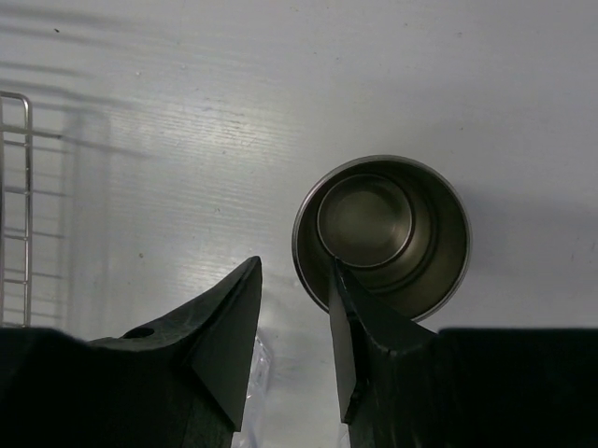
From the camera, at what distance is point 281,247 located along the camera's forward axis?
24.7 centimetres

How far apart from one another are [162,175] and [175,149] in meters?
0.02

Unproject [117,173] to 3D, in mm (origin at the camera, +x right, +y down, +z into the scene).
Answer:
(-128, -33, 247)

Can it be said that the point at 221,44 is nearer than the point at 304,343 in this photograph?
Yes

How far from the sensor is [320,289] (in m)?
0.17

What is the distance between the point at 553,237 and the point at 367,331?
0.22 meters

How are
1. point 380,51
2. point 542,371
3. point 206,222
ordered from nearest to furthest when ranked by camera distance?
point 542,371
point 380,51
point 206,222

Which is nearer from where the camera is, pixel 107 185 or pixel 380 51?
pixel 380 51

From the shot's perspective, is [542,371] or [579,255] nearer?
[542,371]

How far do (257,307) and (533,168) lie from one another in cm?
19.6

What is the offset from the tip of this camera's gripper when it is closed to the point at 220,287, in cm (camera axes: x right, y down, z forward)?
(-2.0, 0.1, -4.0)

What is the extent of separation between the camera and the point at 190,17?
0.756 ft

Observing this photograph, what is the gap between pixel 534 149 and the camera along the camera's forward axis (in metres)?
0.23

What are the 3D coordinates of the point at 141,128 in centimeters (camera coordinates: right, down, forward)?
(-11.0, -6.2, 24.2)

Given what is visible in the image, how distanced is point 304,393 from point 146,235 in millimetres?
157

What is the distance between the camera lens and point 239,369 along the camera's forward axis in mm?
110

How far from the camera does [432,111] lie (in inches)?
9.02

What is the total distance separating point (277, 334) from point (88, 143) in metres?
0.18

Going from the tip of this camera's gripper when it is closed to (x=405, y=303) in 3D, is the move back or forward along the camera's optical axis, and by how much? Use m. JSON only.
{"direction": "forward", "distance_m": 0.040}

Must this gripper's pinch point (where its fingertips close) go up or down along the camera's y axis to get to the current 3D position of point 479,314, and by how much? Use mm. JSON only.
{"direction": "down", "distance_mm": 44}

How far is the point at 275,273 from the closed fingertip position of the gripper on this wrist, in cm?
10.3

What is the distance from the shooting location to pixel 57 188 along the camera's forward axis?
25.1 cm

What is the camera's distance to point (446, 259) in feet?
0.61

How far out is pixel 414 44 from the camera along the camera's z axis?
0.22 metres

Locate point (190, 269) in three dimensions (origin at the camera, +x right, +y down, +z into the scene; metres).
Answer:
(-0.080, 0.033, 0.253)

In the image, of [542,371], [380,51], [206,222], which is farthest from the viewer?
[206,222]

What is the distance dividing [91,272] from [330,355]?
179 mm
